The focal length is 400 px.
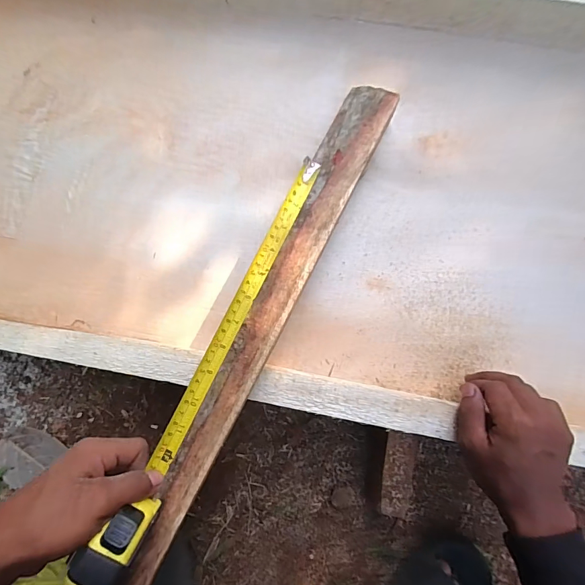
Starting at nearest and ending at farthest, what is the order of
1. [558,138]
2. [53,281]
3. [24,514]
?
[24,514] < [53,281] < [558,138]

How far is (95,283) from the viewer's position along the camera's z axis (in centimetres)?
47.2

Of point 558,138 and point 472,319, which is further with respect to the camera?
point 558,138

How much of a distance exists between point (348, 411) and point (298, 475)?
0.158 meters

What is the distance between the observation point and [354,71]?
533 millimetres

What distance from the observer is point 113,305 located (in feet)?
1.536

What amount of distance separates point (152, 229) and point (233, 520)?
388 millimetres

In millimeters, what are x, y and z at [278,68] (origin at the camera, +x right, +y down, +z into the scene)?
(-23, -268, 530)

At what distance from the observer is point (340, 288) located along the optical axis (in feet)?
1.579

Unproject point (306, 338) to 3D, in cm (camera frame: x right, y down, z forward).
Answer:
(1.4, 5.8, 47.2)

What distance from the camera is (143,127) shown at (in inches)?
20.01

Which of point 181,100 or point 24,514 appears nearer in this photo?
point 24,514

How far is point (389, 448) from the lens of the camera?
45.7 cm

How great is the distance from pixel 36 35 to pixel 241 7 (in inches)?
10.51

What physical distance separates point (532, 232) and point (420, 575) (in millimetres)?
439

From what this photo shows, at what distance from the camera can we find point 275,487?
49.1 cm

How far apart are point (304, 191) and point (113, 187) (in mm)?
255

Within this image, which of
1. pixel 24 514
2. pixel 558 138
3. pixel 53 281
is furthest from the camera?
pixel 558 138

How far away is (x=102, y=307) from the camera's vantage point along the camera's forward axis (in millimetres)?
466

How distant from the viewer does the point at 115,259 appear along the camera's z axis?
0.479 metres

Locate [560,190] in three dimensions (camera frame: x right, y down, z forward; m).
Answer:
(0.302, -0.110, 0.511)

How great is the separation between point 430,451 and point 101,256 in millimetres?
492
